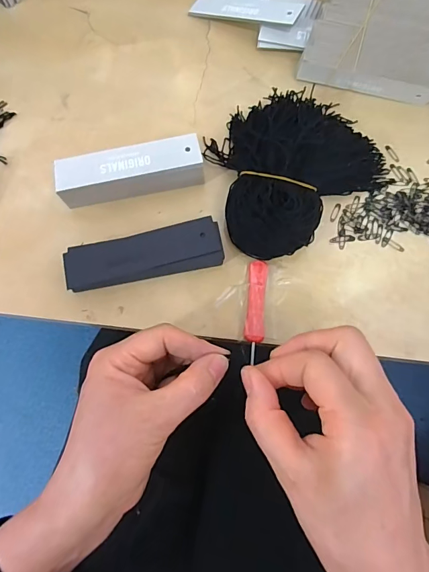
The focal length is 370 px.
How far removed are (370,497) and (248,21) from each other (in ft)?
1.417

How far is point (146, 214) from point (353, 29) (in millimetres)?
262

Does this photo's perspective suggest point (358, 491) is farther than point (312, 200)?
No

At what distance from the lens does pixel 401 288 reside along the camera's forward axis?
1.045 ft

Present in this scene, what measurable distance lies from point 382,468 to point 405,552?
1.66 inches

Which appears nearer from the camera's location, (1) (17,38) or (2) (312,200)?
(2) (312,200)

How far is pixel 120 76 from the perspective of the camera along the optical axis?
0.368 metres

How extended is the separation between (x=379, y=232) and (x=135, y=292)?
0.216m

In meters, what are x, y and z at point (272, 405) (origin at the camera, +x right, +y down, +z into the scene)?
(0.032, 0.066, 0.228)

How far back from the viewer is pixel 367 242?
0.328 m

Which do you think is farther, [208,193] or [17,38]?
[17,38]

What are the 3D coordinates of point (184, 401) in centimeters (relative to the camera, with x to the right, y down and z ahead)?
(-1.8, 6.5, 22.7)

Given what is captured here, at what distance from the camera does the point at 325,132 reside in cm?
32.7

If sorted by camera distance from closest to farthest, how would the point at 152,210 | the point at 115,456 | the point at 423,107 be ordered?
the point at 115,456 → the point at 152,210 → the point at 423,107

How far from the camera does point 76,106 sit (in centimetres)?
36.0

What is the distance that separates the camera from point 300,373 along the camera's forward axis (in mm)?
224

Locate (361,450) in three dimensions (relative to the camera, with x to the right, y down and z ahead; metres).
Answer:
(0.067, 0.074, 0.193)

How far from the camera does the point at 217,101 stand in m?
0.363

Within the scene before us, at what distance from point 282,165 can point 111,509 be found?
0.853ft

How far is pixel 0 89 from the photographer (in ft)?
1.173

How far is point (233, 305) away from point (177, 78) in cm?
24.8

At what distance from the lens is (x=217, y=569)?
35.1 cm

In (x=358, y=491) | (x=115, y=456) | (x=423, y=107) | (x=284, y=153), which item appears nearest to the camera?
(x=358, y=491)
